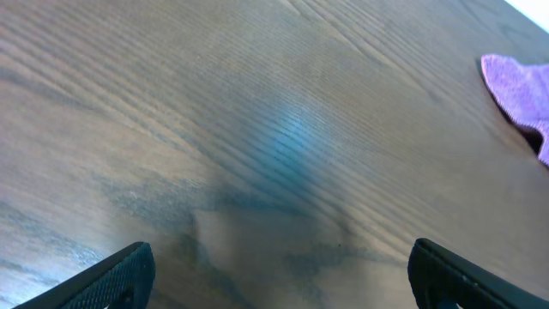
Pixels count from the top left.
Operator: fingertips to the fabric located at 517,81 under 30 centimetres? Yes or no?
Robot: No
